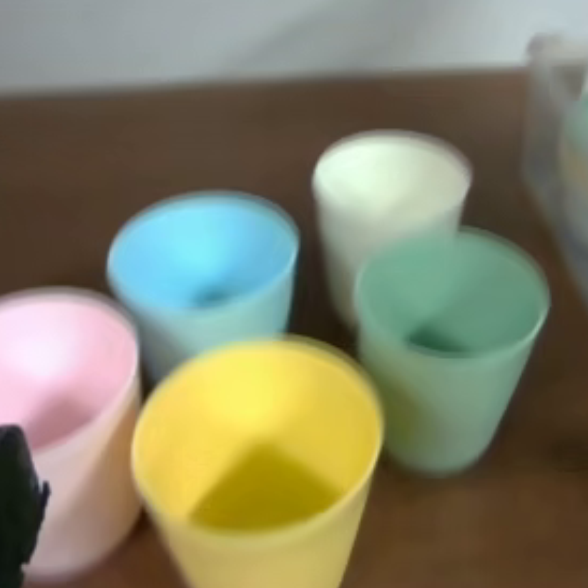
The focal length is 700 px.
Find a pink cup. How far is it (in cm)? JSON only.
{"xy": [28, 363], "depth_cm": 26.8}
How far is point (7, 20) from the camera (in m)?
0.561
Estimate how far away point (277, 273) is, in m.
0.311
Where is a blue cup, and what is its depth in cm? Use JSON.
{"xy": [207, 247], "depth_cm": 32.5}
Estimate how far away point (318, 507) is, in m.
0.275
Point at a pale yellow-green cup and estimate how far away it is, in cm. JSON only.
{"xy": [258, 425], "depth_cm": 26.2}
